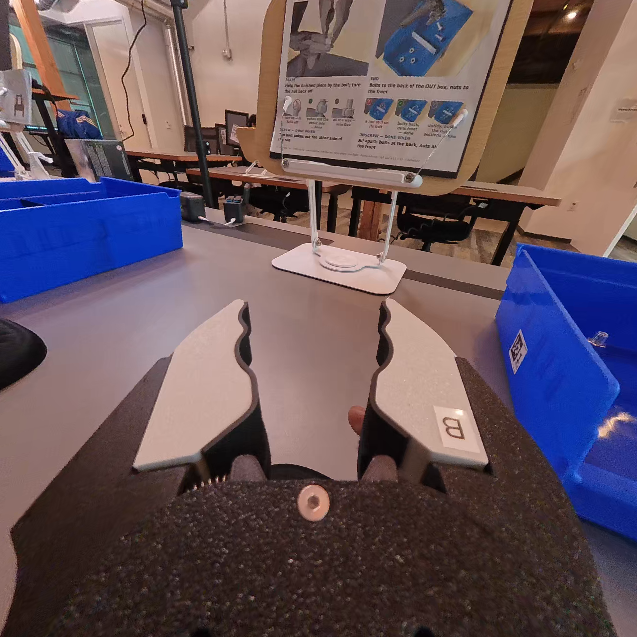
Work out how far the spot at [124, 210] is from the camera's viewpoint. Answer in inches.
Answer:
Depth: 15.6 inches.
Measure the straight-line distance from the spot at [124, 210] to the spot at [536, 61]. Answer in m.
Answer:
Best guess: 7.607 metres.
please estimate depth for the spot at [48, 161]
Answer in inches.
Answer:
I'd estimate 28.0 inches.
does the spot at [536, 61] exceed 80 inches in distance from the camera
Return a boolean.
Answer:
true
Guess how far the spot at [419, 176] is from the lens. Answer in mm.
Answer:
Estimated at 356 millimetres.
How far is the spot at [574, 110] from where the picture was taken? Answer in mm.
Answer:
About 3223 millimetres from the camera.
